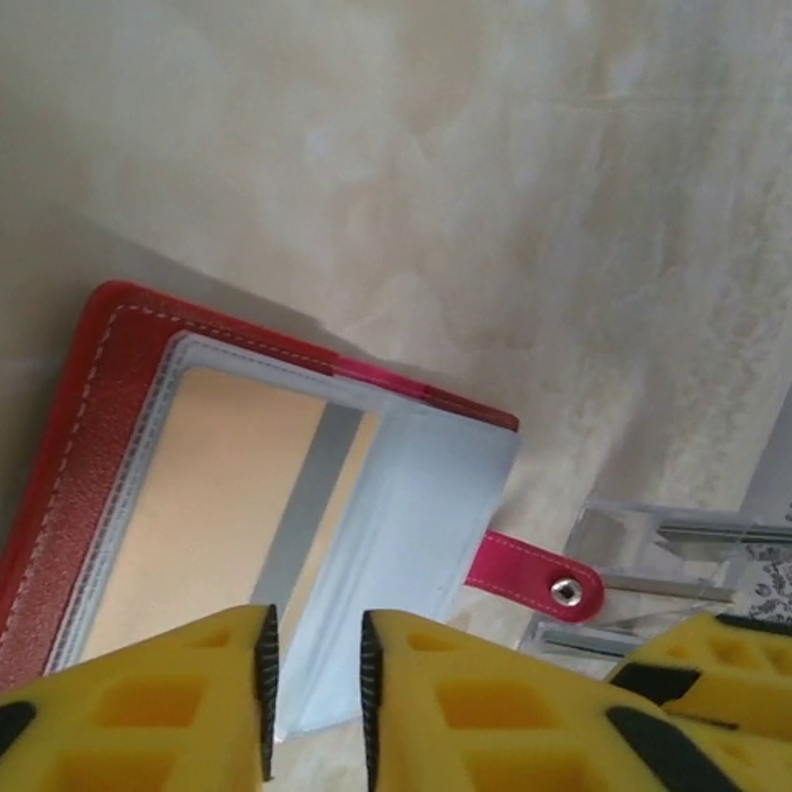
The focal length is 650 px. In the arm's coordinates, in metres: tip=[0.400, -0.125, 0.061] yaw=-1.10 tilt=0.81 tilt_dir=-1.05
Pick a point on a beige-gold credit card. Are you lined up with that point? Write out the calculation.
Beige-gold credit card: pixel (254, 462)
Spot straight below the gripper: (175, 534)
Error right in the picture ≈ 0.018 m
Error up in the picture ≈ 0.007 m
Picture right, in the arm's axes = (cos(yaw), sin(yaw)) = (cos(-1.10), sin(-1.10)) = (0.454, -0.891)
Picture up, in the arm's axes = (-sin(yaw), cos(yaw)) = (0.891, 0.454)
Move = error right × picture right + error up × picture up = 0.018 × (0.454, -0.891) + 0.007 × (0.891, 0.454) = (0.014, -0.013) m
New position = tip + move = (0.400, -0.125) + (0.014, -0.013) = (0.414, -0.138) m
Distance to move = √(0.014² + (-0.013)²) = 0.019 m
Lined up (within 0.02 m)? 0.019 < 0.02, so yes
